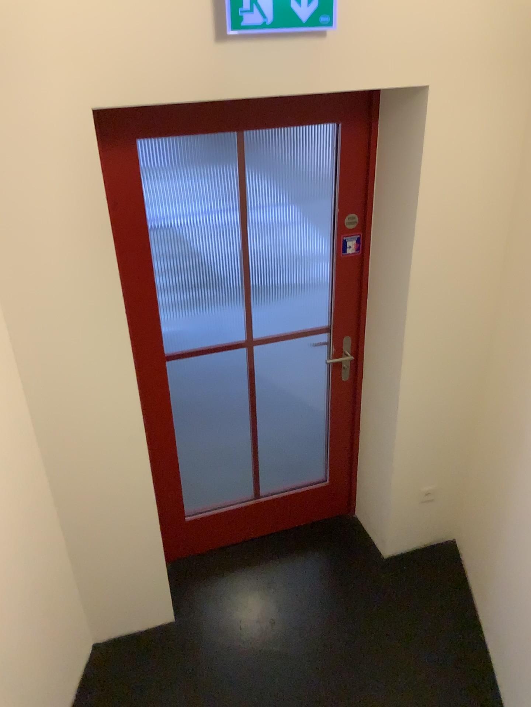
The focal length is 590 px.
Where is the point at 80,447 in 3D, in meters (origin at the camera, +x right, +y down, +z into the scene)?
(-0.64, 0.35, 2.06)

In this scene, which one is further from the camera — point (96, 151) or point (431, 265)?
point (431, 265)

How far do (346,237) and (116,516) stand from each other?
4.68 ft

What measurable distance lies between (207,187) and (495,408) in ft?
7.51

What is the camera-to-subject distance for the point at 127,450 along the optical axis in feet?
6.98

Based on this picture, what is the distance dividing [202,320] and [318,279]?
1.16m

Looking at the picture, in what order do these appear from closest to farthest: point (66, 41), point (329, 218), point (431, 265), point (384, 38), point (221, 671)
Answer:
point (66, 41), point (384, 38), point (431, 265), point (221, 671), point (329, 218)

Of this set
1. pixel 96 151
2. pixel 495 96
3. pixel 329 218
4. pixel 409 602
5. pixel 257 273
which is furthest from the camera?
pixel 257 273

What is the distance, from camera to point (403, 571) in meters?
2.81

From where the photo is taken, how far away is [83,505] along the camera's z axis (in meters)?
2.17

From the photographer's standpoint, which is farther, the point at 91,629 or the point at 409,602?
the point at 409,602

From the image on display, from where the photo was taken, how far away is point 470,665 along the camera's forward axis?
2389 mm

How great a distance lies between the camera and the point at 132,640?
2.53 meters

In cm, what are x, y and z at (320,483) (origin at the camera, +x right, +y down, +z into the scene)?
(30, 72, 310)

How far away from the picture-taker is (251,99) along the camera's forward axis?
1917mm

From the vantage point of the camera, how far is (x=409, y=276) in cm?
219

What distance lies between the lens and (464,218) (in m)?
2.12

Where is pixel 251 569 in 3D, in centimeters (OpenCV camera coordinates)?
(-6, 107, 284)

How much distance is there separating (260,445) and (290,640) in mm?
1344

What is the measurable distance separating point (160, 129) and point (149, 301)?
661 millimetres

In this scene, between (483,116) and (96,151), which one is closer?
(96,151)

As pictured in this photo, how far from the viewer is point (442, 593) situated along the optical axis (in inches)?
106

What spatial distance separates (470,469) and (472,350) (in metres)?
0.56
